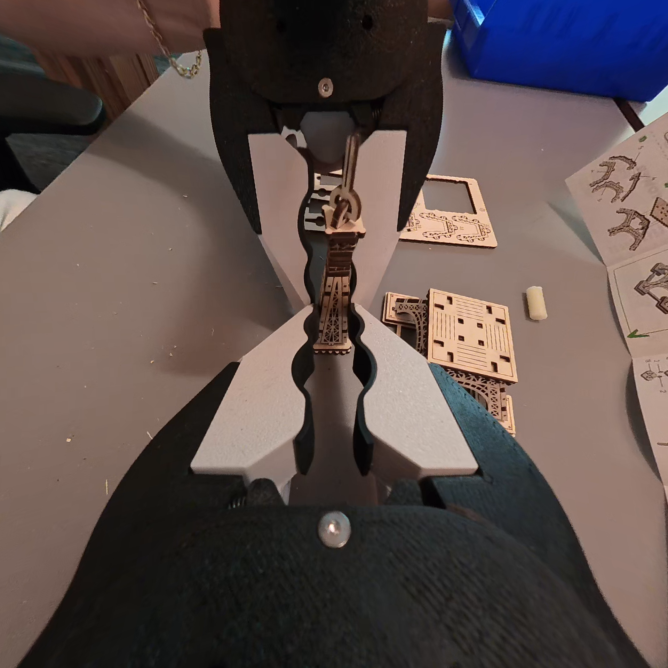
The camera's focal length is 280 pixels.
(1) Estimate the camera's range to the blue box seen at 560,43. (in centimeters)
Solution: Roughly 35.0 centimeters from the viewpoint.
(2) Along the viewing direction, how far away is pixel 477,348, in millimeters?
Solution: The camera is 147 millimeters from pixel 477,348.
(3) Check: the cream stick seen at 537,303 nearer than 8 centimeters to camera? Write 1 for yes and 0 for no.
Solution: 0
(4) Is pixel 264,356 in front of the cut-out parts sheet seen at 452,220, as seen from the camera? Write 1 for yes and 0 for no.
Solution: 1
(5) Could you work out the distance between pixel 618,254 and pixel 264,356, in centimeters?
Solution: About 29.9 centimeters, straight-line.
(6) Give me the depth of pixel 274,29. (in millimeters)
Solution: I'd say 100 millimeters.
